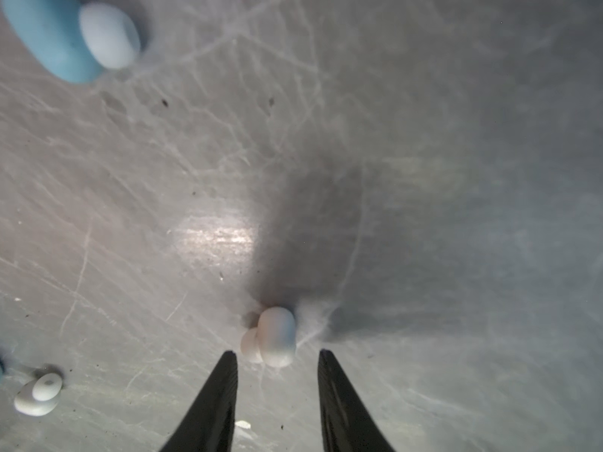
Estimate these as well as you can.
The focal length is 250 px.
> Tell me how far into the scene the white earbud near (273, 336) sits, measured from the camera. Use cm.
9.1
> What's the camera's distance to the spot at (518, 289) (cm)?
8.9
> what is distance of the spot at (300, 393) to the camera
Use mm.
124
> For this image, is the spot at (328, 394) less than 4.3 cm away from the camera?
Nope.
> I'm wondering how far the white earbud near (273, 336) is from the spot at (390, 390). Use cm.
6.3
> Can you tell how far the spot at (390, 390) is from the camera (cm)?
11.7
